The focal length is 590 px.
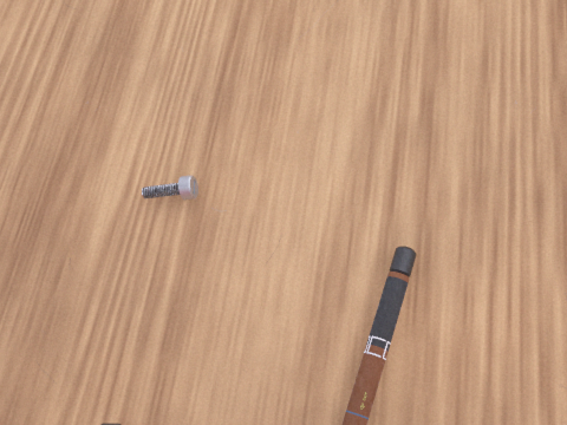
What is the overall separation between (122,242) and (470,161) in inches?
5.49

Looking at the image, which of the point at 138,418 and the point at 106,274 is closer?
the point at 138,418

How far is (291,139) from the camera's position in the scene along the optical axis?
23.8cm

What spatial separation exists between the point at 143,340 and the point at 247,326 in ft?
0.131

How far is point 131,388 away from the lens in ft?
0.698

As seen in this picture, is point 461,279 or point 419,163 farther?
point 419,163

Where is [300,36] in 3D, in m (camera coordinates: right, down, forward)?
(0.008, -0.078, 0.259)

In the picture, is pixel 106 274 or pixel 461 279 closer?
pixel 461 279

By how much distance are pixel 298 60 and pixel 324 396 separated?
0.140 meters

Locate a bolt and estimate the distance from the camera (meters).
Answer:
(174, 189), 0.234 meters

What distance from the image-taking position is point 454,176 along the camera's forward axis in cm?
21.4

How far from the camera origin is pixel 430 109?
228 mm

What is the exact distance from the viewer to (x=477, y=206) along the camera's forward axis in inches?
8.15

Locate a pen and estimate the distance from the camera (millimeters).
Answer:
(379, 338), 190 millimeters

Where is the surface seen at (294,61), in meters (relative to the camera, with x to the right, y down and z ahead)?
(0.005, -0.065, 0.254)

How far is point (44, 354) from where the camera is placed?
22.7 centimetres

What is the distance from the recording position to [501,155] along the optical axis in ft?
0.697

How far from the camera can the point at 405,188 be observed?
21.7 cm

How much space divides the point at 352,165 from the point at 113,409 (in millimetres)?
124
